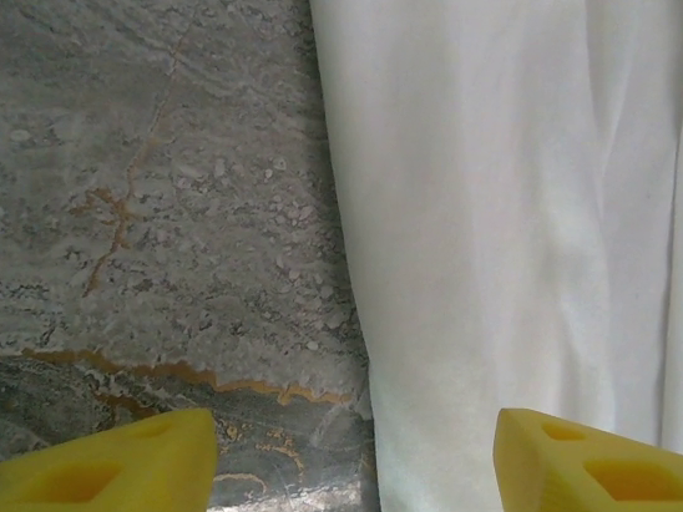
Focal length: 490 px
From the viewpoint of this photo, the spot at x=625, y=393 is 17.4 cm away.
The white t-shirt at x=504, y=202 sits 14.1 cm from the camera.
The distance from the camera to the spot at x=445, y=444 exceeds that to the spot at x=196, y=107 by 2.5 cm.
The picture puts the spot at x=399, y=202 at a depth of 12.4 cm.
